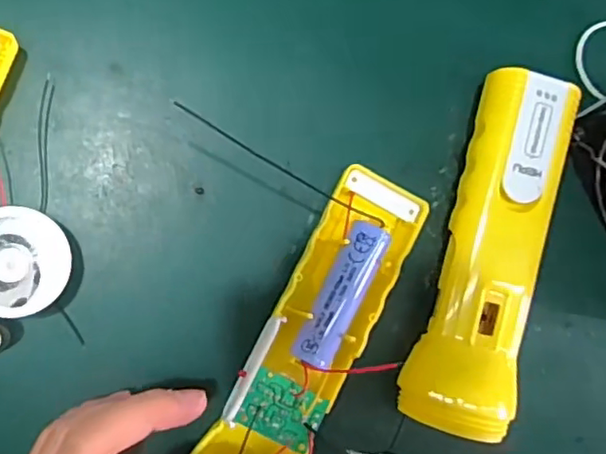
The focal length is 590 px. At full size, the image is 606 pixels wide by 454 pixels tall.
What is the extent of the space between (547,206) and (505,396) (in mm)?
87

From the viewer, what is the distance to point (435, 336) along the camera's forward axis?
0.916ft

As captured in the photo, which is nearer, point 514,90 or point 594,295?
point 514,90

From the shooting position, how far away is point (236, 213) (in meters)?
0.281

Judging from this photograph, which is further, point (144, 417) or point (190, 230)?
point (190, 230)

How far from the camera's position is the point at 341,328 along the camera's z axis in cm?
25.8

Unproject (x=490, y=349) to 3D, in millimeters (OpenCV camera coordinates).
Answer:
(81, 54, 271)

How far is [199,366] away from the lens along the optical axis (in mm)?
275

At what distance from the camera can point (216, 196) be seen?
0.279 m

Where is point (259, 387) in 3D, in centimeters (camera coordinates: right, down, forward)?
(-2.0, 6.9, 25.3)

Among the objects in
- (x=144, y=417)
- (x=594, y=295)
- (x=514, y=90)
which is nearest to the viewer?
(x=144, y=417)

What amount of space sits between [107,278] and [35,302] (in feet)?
0.126

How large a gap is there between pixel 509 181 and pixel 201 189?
0.458 feet

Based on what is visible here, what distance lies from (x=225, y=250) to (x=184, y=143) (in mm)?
55

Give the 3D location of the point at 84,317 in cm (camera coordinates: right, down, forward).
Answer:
(-10.1, 4.2, 26.4)

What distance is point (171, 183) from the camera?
274 millimetres

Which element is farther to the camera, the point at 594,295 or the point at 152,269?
the point at 594,295

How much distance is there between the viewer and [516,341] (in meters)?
0.278

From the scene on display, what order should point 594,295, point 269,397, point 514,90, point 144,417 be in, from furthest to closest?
point 594,295, point 514,90, point 269,397, point 144,417

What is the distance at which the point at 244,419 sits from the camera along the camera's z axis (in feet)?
0.821

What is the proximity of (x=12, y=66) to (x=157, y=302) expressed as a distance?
0.126m

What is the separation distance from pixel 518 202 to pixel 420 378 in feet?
0.299

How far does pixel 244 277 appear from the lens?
0.281 meters
